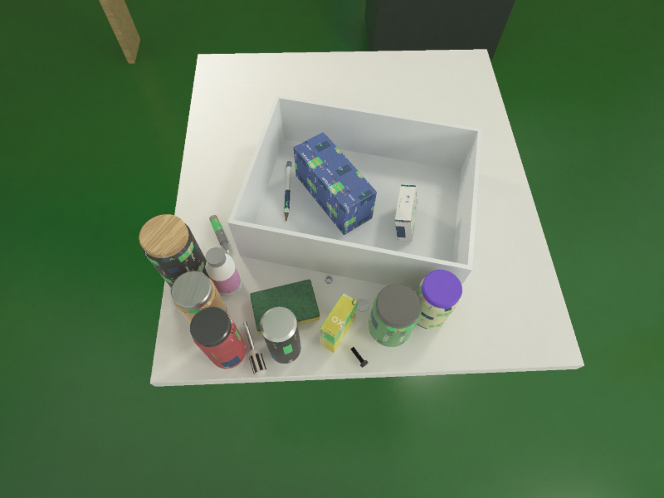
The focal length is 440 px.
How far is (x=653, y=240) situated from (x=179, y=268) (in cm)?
185.1

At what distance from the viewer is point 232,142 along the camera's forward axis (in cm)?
96.4

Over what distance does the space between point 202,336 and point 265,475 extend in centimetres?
92.9

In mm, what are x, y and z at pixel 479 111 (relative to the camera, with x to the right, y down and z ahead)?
(338, -315, 1017)

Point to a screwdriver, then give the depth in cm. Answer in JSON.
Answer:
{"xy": [255, 355], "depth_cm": 72.6}

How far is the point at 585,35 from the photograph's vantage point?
92.37 inches

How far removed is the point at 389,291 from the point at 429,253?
0.189 metres

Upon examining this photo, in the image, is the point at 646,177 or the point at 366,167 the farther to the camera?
the point at 646,177

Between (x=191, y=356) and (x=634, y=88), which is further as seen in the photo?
(x=634, y=88)

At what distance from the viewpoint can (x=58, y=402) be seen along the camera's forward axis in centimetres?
144.2

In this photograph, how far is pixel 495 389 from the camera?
148.1cm

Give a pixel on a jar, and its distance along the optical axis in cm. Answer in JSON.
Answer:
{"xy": [218, 337], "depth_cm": 61.7}

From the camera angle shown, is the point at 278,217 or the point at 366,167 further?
the point at 366,167

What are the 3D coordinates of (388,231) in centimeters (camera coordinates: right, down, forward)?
(11.0, -3.3, 86.0)

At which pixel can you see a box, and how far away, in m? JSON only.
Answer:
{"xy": [406, 212], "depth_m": 0.797}

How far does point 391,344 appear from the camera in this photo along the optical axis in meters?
0.734

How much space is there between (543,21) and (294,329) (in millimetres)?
2521

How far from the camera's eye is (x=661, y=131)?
2.033 meters

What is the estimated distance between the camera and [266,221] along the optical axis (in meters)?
0.868

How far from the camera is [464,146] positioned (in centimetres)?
87.1
